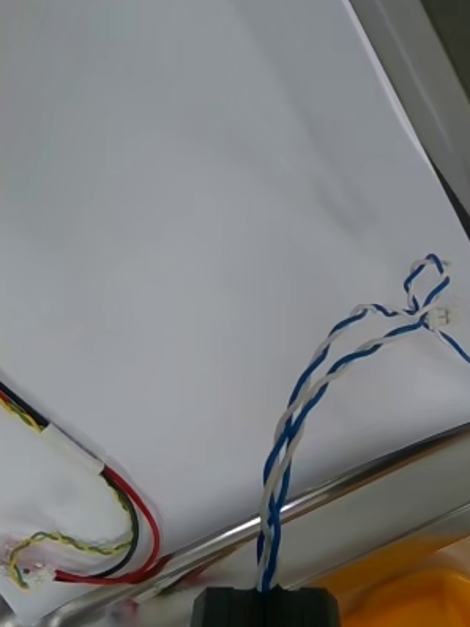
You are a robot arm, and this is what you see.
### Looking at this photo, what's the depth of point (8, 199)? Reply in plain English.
The camera is separated from point (8, 199) by 0.180 m.

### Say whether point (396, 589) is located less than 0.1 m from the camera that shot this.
Nope

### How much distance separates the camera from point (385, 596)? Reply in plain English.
The distance from the camera to point (385, 596) is 0.235 m.

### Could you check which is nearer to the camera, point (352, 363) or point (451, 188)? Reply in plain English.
Of point (352, 363) and point (451, 188), nearest the camera position is point (451, 188).

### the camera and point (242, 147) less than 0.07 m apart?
Nope

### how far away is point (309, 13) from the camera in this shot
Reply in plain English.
Point (309, 13) sits 0.156 m from the camera.

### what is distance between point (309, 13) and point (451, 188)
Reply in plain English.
The real-world distance between point (309, 13) and point (451, 188) is approximately 0.060 m.

